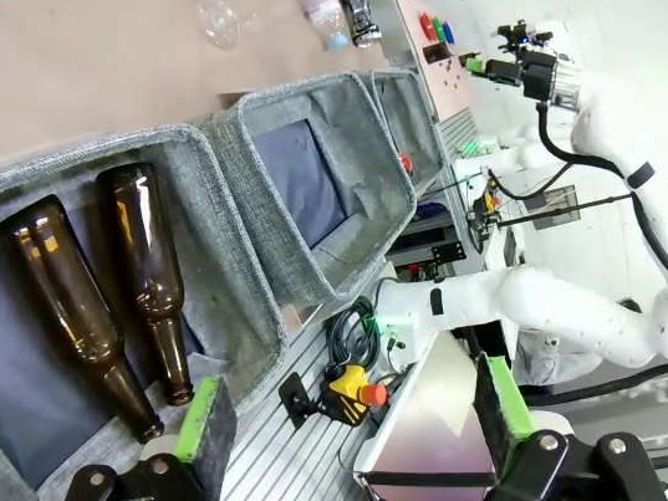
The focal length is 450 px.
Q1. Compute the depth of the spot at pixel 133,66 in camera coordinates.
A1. Approximately 0.386 metres.

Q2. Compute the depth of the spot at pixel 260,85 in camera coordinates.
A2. Approximately 0.565 metres.

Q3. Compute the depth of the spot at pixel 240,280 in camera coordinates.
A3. Approximately 0.385 metres.

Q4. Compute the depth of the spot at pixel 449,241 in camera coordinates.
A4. Approximately 2.026 metres.

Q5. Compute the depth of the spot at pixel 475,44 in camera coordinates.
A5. Approximately 2.983 metres.

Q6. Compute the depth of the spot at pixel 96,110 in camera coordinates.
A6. Approximately 0.345 metres.

